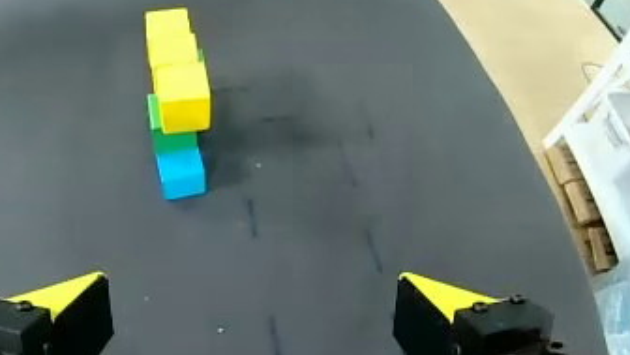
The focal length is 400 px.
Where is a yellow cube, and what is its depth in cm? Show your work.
Location: (182, 87)
Edges: (180, 64), (186, 129)
Size in pixels = sqrt((186 - 180)**2 + (129 - 64)**2) = 65 px
Actual size ~ 4.0 cm
Distance = focal length * actual size / size in pixels = 400 * 4.0 / 65 = 24.6 cm
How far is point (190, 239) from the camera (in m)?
0.266
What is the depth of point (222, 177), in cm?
29.8
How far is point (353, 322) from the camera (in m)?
0.241
